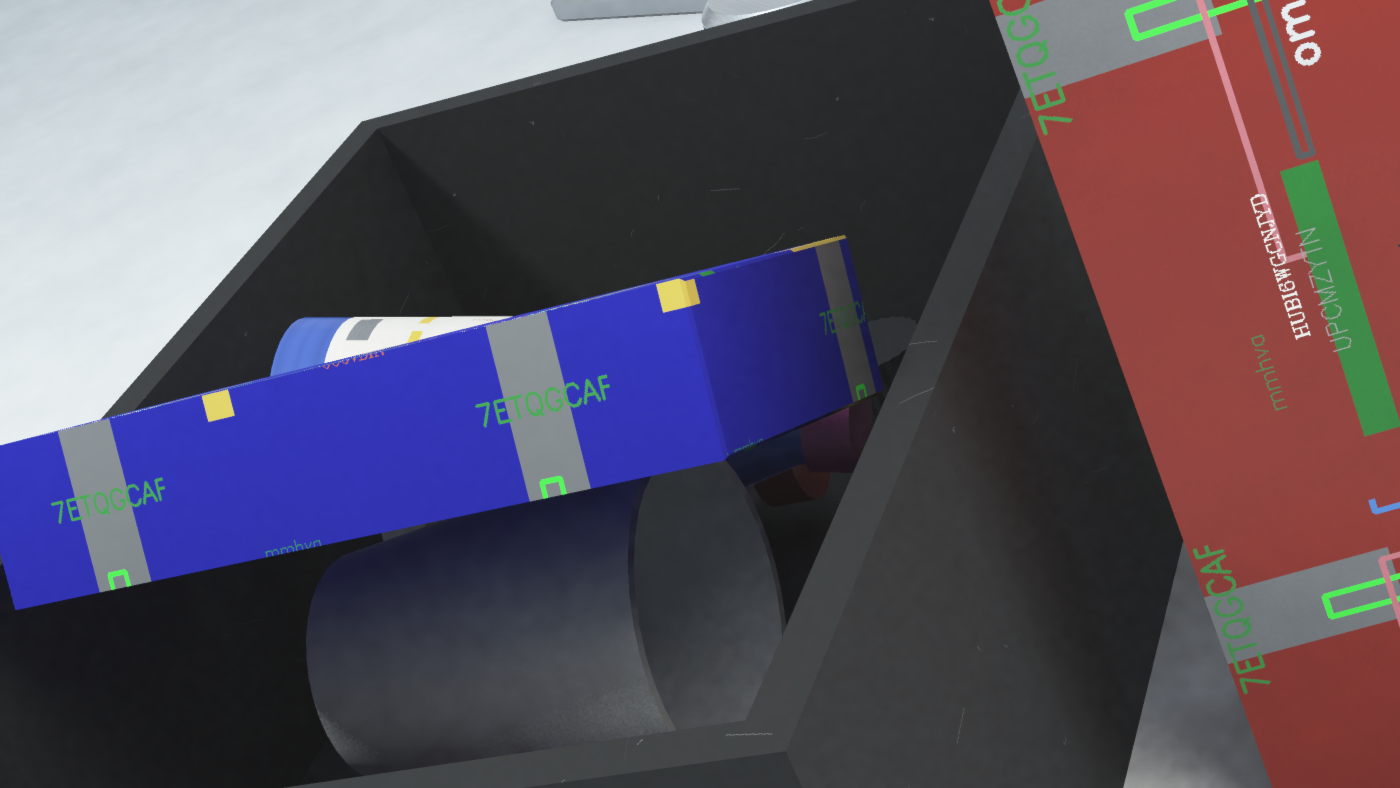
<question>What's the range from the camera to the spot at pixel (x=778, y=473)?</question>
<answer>approximately 28 inches</answer>
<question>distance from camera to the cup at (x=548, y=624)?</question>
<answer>approximately 25 inches</answer>
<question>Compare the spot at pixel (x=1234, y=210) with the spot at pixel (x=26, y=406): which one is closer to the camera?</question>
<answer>the spot at pixel (x=1234, y=210)</answer>
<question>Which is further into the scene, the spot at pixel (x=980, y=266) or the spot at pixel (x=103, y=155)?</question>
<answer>the spot at pixel (x=103, y=155)</answer>
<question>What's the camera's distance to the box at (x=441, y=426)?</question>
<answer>approximately 23 inches</answer>
